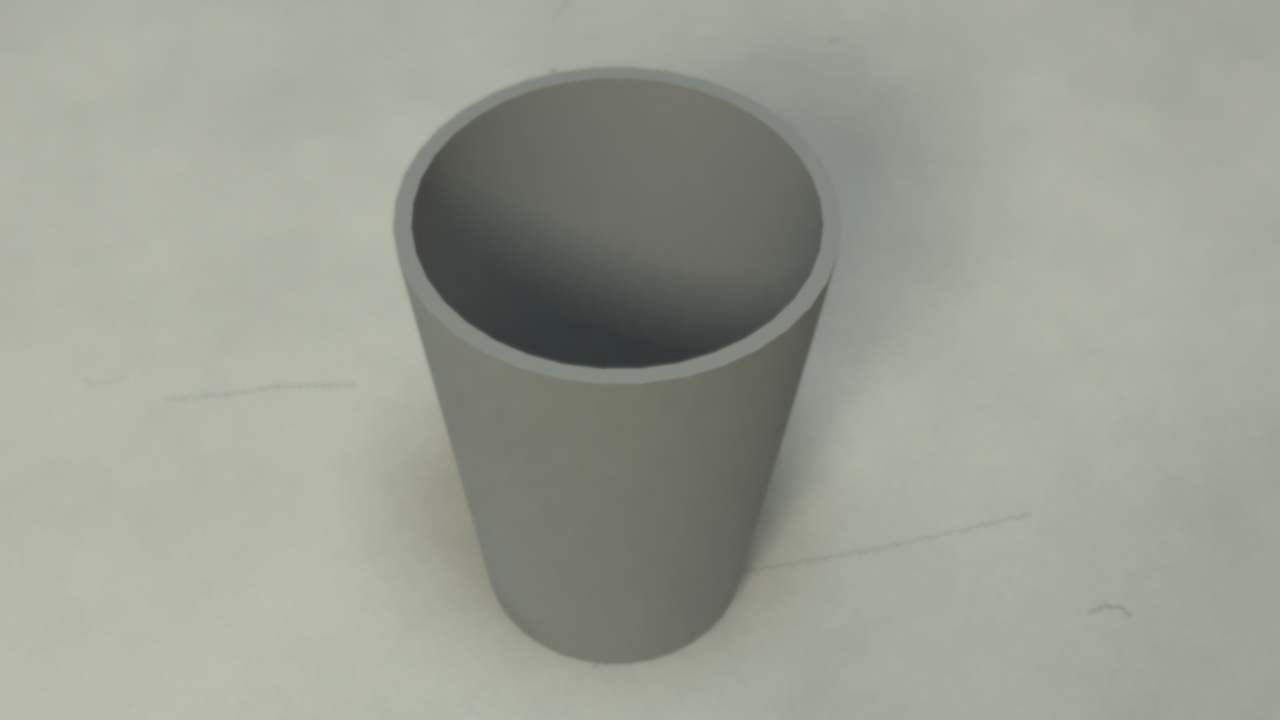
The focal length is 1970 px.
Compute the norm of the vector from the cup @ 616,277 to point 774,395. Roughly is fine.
approx. 6 centimetres
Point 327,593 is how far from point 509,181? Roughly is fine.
approx. 9 centimetres
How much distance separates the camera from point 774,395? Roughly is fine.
approx. 32 centimetres
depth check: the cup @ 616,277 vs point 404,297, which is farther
point 404,297
